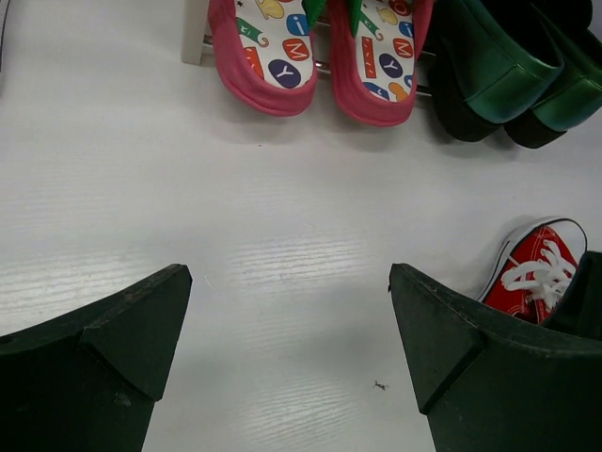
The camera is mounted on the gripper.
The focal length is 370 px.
1. If I poke the red sneaker on its right side, will it slide toward the centre of the photo?
Yes
2. If you rotated this photo by 180 degrees, would the flip-flop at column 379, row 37 be the lower of the two, compared with the red sneaker?
Yes
3. From the camera's view, does putting your hand on the right side of the flip-flop and pushing move the flip-flop toward the red sneaker?
No
